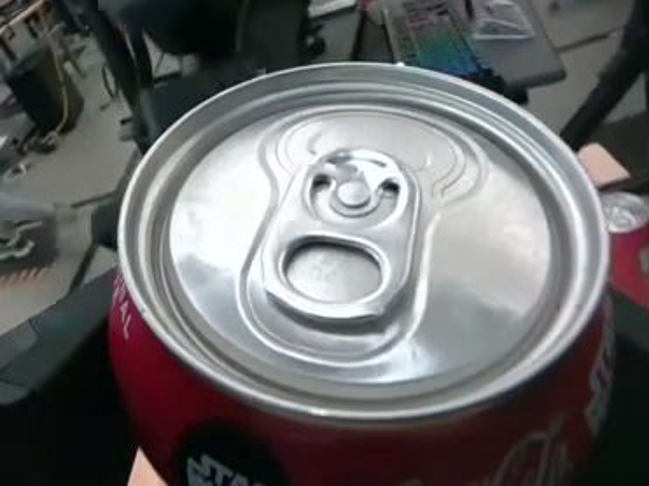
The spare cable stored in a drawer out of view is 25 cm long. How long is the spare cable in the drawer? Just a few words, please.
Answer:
25 cm
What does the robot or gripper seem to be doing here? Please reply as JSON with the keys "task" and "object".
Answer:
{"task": "holding or approaching a drink", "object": "unopened soda can"}
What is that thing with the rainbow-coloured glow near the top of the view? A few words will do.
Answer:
A backlit computer keyboard
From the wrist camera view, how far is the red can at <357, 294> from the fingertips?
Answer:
about 0.049 meters
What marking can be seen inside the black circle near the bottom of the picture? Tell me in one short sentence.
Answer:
It has white block lettering that appears to start with "STA".
